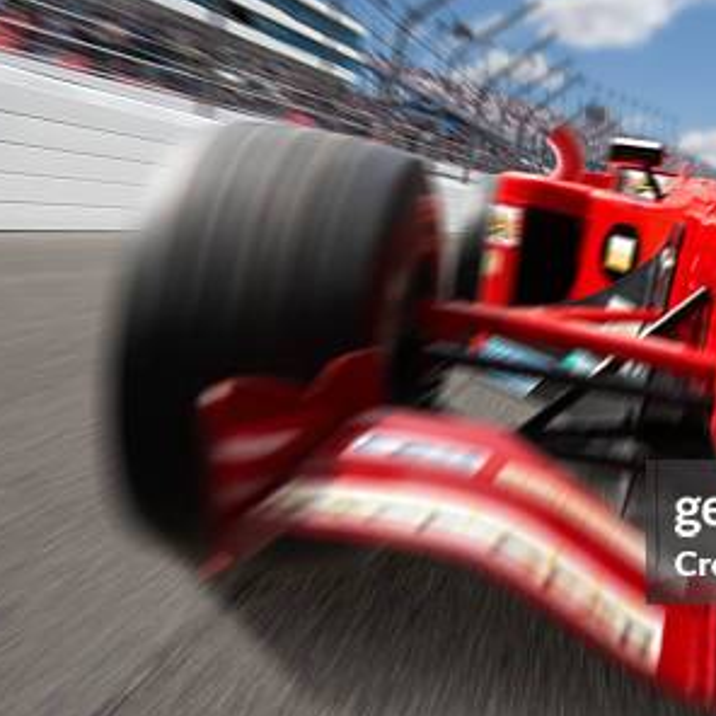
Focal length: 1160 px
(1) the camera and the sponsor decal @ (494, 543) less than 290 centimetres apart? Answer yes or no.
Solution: Yes
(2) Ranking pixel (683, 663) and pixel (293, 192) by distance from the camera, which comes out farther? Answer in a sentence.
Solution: The farther one is pixel (293, 192).
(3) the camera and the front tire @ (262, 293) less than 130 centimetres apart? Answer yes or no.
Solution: No
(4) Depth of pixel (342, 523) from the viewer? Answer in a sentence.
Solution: The depth is 171 centimetres.
